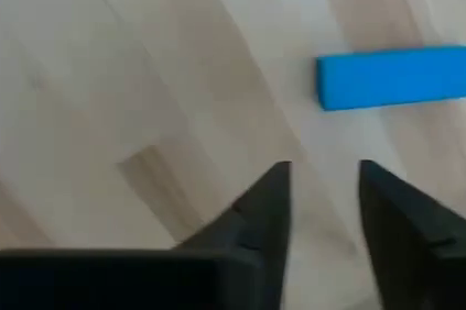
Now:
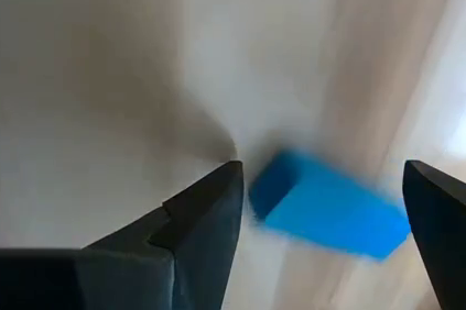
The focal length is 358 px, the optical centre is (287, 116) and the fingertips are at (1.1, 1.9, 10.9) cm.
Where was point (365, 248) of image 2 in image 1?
[442, 92]
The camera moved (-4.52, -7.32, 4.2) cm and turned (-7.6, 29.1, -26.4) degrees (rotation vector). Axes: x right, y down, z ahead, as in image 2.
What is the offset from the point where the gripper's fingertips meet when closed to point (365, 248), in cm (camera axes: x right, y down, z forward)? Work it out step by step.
Match in image 1: (442, 92)
Lens distortion: small
Without the rotation = (442, 92) rotated by (7.6, -29.1, 26.4) degrees = (263, 75)
Parallax in y = 75 - 248 = -173 px
Pixels from centre = 75 - 116 = -41 px
Depth = (focal length · move down - pixels from centre · move ahead) / parallax = (358 · (-7.32) - (-41) · 4.2) / (-173) = (-2620.56 - (-172.2)) / (-173) = -2448.36 / (-173) = 14.2 cm
Right of the camera = (x - centre x) · depth / focal length = (365 - 287) · 14.2 / 358 = 3.1 cm
Down from the camera = (y - centre y) · depth / focal length = (248 - 116) · 14.2 / 358 = 5.2 cm
Offset = (right, down, depth) - fingertips = (3.1, 5.2, 14.2) - (1.1, 1.9, 10.9) = (2.0, 3.3, 3.3) cm
Is that point where the fingertips would close? no
